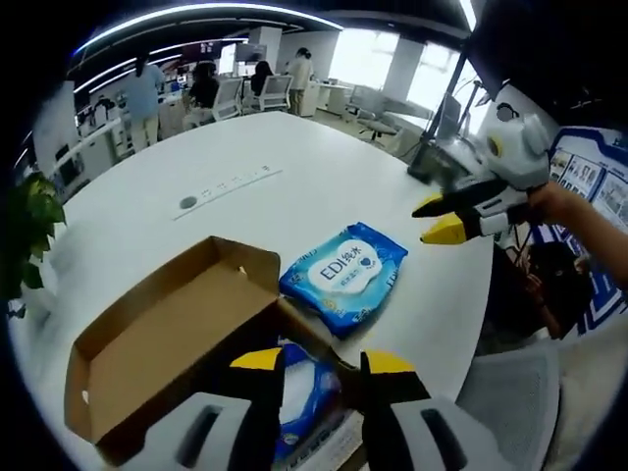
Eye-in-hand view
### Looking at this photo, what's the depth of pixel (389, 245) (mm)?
Roughly 306 mm.

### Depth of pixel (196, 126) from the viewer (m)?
Roughly 1.734 m.

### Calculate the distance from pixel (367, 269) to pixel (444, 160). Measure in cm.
Roughly 76.5 cm.

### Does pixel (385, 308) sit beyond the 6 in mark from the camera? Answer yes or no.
Yes.

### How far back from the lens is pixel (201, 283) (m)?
Roughly 0.233 m.

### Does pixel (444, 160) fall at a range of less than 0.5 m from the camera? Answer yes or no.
No.

